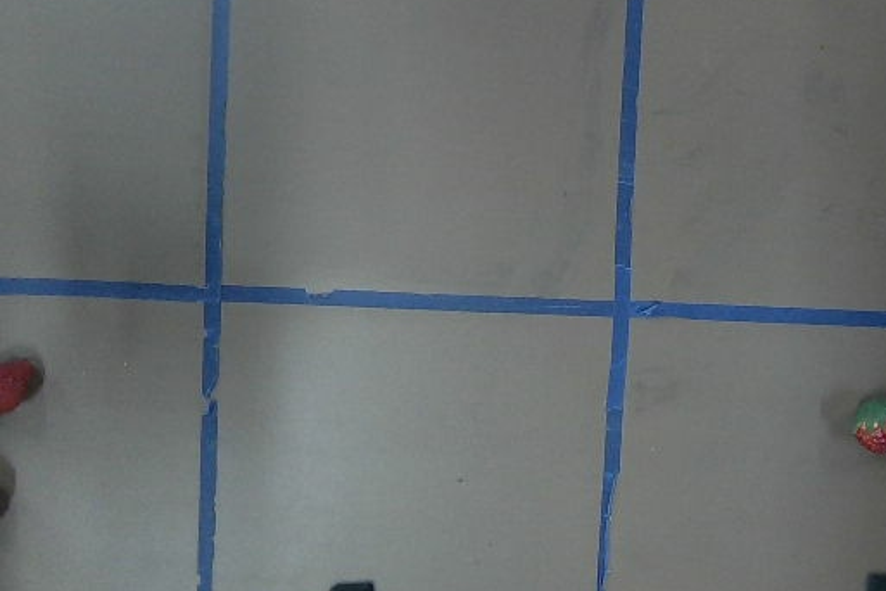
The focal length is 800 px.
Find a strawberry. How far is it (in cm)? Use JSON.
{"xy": [881, 419], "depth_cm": 47.1}
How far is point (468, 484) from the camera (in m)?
0.488
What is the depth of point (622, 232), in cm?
48.3
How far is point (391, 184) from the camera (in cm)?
47.4
